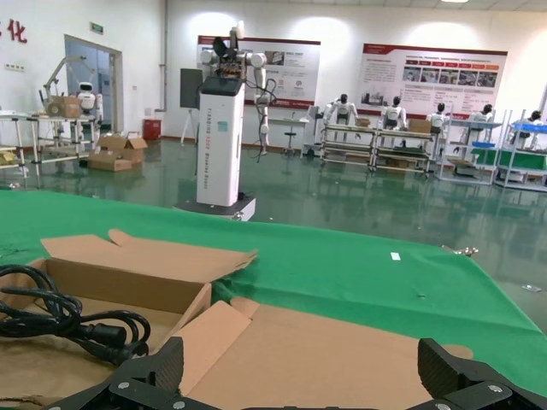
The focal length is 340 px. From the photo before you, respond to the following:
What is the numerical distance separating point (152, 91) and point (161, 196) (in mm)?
3953

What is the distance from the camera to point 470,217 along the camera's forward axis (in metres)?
3.776

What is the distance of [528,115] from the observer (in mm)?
5548

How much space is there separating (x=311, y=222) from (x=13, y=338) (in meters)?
2.959

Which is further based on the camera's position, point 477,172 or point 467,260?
point 477,172

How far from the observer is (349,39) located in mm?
6020

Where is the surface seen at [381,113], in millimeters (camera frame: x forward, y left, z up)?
(5959, -1896, 1676)

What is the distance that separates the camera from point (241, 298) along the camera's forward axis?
1.609ft

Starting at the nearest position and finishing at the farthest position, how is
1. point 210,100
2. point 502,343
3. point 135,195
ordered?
1. point 502,343
2. point 210,100
3. point 135,195

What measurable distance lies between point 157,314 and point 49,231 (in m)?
0.396

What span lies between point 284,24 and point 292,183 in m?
3.374

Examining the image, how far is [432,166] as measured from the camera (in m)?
5.749

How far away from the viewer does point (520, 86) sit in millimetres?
5660

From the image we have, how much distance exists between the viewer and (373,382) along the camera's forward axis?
0.353 metres

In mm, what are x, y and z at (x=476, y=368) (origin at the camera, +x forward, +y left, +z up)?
(125, -76, -61)

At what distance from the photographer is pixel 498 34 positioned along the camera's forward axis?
5.610m

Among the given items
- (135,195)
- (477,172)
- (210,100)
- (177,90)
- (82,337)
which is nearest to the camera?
(82,337)

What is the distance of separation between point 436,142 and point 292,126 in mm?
2542

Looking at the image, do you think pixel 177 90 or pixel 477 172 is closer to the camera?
pixel 477 172

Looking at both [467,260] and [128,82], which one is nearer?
[467,260]

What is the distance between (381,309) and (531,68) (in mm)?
7018

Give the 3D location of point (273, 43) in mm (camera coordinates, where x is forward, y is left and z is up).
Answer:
(6179, 42, 3025)

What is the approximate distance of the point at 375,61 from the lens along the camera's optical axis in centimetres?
602.8
